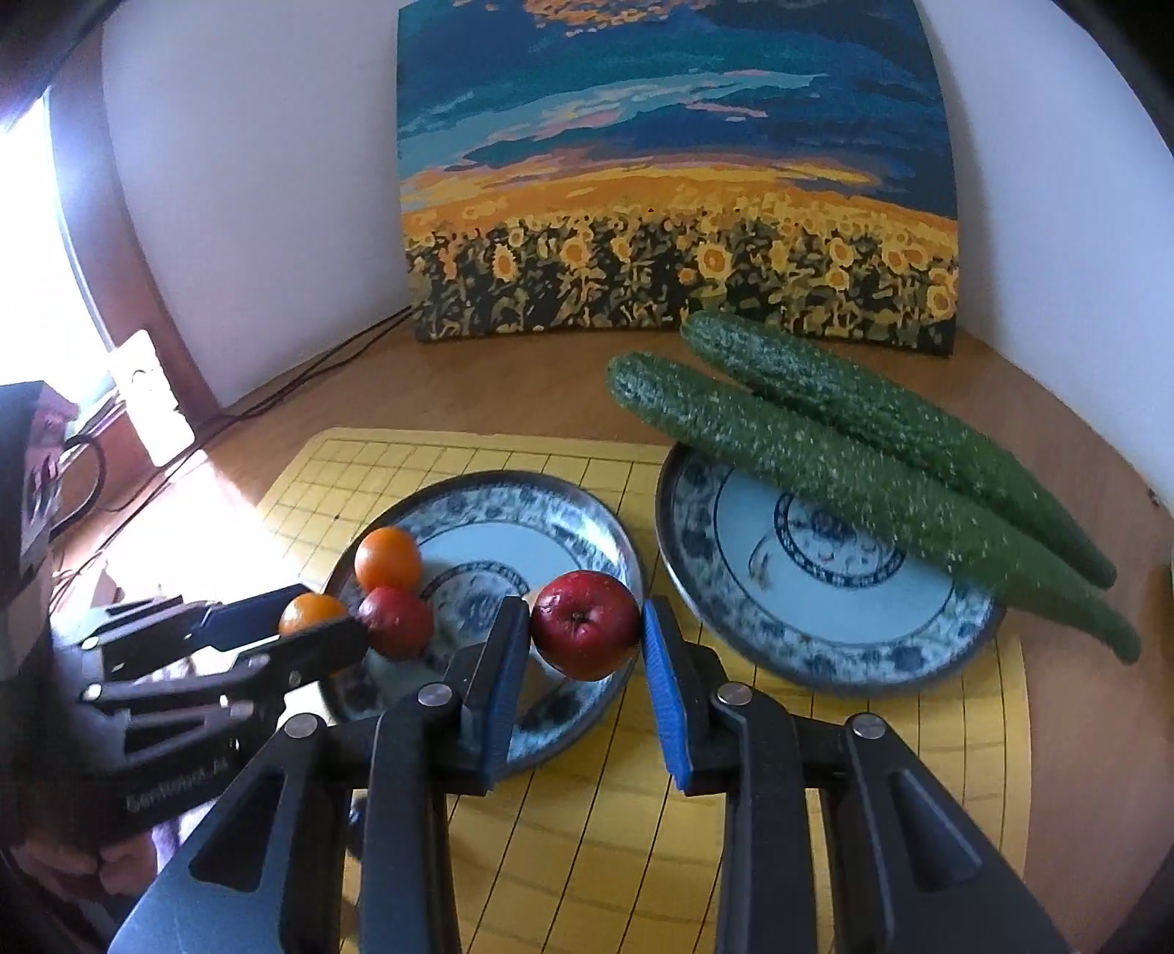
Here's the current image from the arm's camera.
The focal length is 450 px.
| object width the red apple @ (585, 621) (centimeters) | 2.9 |
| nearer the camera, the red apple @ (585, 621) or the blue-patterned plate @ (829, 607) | red apple |
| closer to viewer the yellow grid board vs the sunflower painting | yellow grid board |
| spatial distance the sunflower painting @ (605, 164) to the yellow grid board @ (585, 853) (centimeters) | 41.3 |
